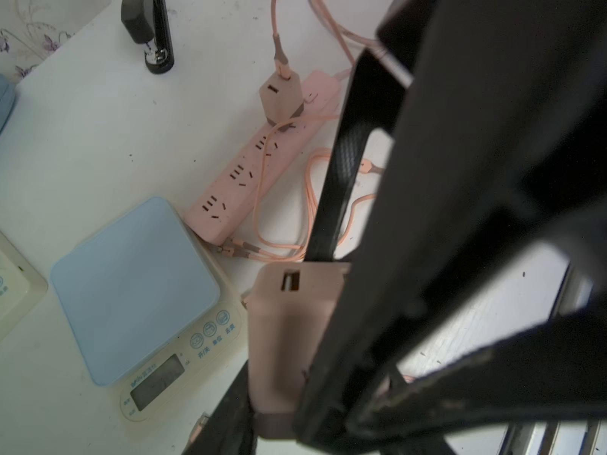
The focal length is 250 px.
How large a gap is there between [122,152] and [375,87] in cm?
35.9

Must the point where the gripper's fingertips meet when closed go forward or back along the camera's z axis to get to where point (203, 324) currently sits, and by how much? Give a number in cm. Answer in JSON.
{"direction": "forward", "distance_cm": 15.6}

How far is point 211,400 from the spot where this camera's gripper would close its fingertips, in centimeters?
20.4

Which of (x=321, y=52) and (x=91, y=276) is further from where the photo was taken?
(x=321, y=52)

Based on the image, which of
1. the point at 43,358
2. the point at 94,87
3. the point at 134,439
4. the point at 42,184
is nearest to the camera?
the point at 134,439

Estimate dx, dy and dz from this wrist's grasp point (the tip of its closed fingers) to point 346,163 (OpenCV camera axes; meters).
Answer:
(0.008, -0.069, -0.013)

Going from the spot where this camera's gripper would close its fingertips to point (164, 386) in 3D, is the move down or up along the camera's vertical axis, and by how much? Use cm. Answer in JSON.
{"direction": "down", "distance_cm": 8.4}

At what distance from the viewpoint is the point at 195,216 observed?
27.3 cm

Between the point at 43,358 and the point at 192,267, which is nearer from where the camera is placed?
the point at 192,267

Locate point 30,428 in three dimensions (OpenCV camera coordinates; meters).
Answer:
(-0.252, 0.174, 0.256)

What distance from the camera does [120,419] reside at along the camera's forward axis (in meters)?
0.232

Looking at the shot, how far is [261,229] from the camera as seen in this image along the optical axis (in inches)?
11.44

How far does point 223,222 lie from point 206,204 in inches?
1.06

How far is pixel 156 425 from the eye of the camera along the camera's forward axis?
0.239 metres

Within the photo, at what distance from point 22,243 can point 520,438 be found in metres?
0.543

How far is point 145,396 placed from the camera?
0.777 feet

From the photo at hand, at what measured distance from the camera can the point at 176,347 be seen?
247 millimetres

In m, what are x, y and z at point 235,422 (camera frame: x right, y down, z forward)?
(-0.016, 0.044, 0.063)

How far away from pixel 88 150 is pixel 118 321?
221mm

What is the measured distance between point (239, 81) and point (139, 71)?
146 millimetres

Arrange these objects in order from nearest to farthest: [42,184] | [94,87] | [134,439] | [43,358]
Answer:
1. [134,439]
2. [43,358]
3. [42,184]
4. [94,87]

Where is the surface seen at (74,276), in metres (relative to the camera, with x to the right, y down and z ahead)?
(-0.215, 0.043, 0.256)

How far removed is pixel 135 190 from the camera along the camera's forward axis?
317 millimetres

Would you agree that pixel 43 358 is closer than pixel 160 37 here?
Yes

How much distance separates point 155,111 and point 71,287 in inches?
8.56

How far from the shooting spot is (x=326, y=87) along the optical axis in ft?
0.986

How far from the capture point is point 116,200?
31.6 cm
